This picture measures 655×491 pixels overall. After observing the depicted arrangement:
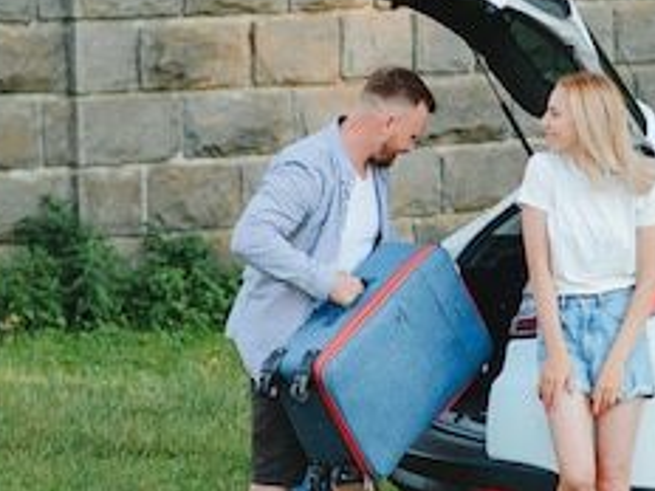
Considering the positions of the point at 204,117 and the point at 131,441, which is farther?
the point at 204,117

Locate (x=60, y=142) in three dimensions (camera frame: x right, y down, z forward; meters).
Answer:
(-1.30, -0.50, 14.16)

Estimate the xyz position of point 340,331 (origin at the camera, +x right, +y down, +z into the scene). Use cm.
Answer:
(4, 25, 842)

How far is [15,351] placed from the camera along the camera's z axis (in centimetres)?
1345

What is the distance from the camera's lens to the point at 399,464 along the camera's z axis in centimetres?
878

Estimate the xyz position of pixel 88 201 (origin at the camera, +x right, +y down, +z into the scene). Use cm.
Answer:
(-117, -21, 1421)

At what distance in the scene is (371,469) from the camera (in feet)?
27.3

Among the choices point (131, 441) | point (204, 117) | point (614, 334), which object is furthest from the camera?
point (204, 117)

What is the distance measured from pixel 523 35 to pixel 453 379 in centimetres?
120

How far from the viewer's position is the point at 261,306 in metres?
8.81

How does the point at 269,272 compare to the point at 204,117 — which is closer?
the point at 269,272

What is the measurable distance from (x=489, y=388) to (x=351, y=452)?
0.68 m

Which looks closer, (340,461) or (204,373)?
(340,461)

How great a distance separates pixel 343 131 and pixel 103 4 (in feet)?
17.7

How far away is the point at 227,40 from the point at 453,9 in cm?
547

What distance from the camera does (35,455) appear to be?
11.2 m

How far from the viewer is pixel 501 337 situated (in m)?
9.25

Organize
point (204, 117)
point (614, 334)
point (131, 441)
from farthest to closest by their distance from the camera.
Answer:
point (204, 117) > point (131, 441) > point (614, 334)

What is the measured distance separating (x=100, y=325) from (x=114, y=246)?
18.2 inches

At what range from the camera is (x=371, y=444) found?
8353 mm

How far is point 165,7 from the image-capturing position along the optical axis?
14.3 m

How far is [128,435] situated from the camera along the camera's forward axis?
38.0ft

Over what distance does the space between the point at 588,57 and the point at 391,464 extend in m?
1.39
